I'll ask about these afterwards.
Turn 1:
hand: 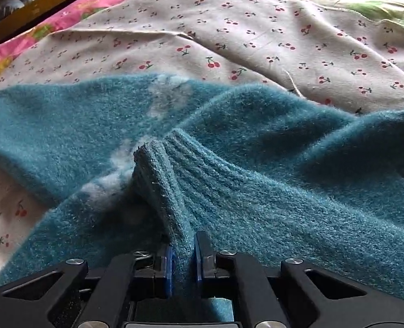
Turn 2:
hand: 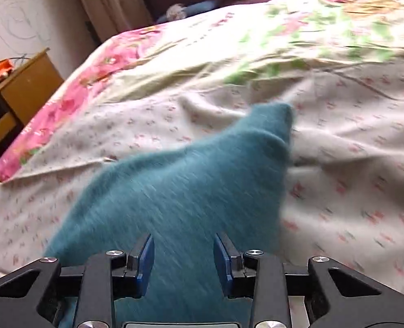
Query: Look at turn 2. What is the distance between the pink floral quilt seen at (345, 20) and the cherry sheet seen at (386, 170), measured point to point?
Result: 0.451 m
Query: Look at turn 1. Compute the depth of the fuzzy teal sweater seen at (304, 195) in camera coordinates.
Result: 0.163 m
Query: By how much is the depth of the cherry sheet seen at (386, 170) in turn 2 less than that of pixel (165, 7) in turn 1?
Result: 0.149 m
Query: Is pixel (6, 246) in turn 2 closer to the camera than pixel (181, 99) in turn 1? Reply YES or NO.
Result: NO
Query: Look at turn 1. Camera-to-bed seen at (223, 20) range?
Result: 0.332 m
